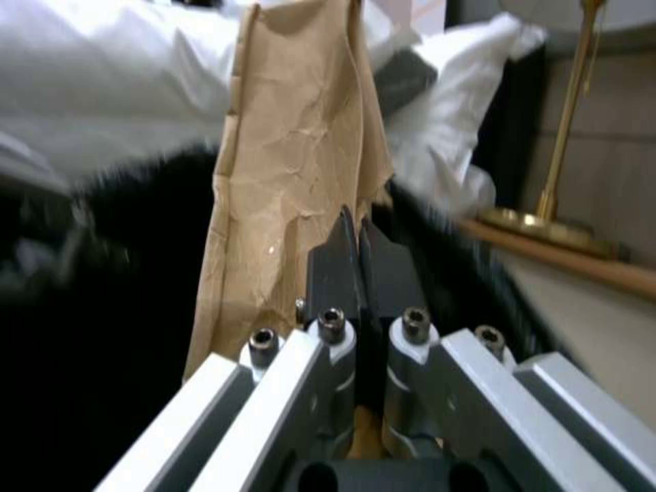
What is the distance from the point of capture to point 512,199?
2.580 ft

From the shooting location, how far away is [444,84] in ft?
2.317

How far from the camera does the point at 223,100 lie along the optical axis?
358 millimetres

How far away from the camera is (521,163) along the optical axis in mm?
777

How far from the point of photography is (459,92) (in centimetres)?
70.8

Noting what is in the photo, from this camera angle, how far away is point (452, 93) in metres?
0.705

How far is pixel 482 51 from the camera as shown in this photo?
717 millimetres

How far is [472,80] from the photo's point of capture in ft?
2.345
